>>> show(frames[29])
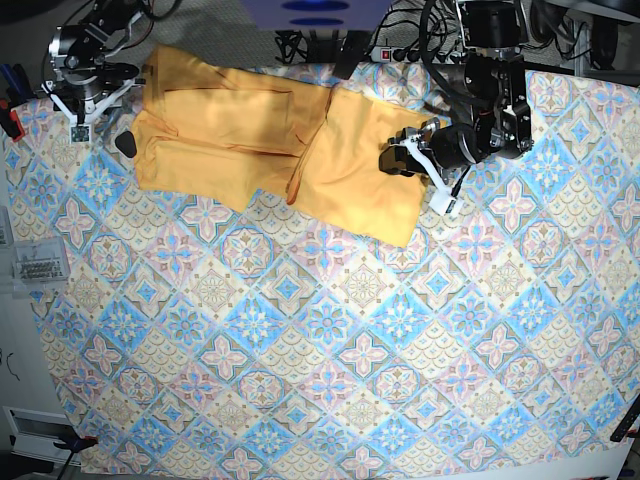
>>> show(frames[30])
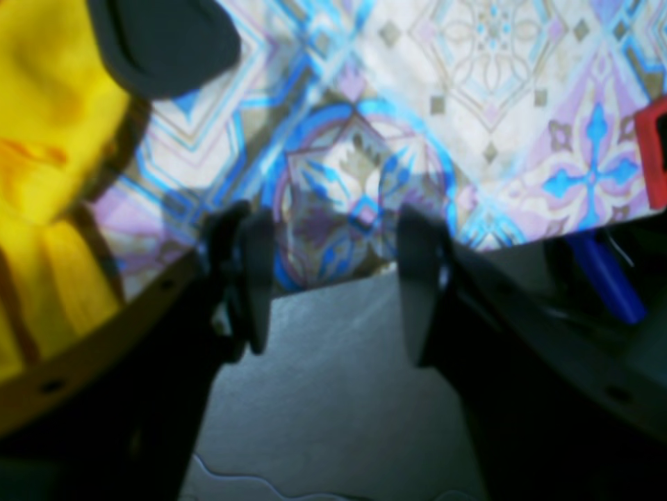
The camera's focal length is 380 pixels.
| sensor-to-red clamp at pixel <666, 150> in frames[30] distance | 18.9 cm |
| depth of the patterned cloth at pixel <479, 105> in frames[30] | 16.3 cm |
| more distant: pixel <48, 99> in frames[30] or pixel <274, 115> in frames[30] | pixel <274, 115> in frames[30] |
